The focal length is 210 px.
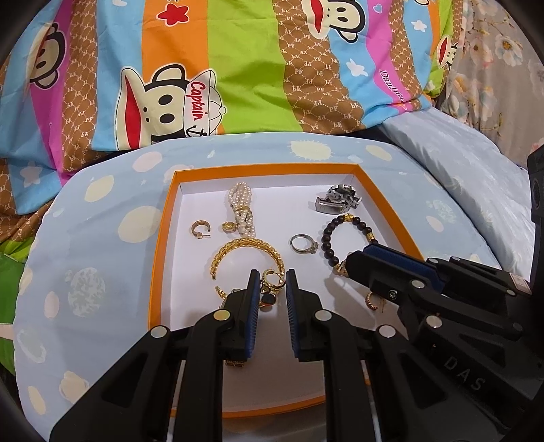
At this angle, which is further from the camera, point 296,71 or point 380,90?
point 380,90

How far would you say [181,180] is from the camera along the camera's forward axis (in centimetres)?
19.9

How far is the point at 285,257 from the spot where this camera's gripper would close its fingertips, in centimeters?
4.3

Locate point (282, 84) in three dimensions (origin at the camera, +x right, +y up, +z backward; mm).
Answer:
(21, 276, -361)

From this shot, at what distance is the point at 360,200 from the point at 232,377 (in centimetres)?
21.5

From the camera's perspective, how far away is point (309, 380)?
10.8cm

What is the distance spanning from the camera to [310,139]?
0.32 meters

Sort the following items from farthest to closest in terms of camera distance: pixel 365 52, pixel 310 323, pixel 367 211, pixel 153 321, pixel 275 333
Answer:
pixel 365 52
pixel 367 211
pixel 275 333
pixel 153 321
pixel 310 323

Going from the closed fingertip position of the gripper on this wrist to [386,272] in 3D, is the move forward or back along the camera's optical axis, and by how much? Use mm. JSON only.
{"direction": "back", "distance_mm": 32}

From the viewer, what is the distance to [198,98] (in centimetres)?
32.5

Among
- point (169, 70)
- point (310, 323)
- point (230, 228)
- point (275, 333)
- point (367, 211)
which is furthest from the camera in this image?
point (169, 70)

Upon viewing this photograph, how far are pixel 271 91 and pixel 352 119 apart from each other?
171 millimetres

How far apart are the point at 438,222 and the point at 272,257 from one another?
0.23 metres

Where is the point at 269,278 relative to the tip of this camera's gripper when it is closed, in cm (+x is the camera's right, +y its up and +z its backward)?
(-0.2, -1.0, -2.7)

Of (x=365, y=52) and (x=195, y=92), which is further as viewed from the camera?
(x=365, y=52)

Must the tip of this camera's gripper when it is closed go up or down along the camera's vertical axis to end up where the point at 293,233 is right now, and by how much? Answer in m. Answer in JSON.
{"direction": "up", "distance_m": 0.024}

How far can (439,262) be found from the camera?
9.9cm

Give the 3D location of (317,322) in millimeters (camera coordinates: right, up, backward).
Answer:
(18, -39, -73)

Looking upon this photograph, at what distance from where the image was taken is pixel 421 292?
0.235ft

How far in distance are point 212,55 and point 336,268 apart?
40.6 centimetres

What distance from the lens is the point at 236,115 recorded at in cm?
35.6

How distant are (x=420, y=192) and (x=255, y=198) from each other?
0.25 m

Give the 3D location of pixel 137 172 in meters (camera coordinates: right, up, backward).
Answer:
(-0.181, 0.065, -0.234)

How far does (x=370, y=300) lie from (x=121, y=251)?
0.730 ft

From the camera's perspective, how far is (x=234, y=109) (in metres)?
0.36

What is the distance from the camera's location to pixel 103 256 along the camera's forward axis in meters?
0.15

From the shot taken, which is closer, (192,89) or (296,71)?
(192,89)
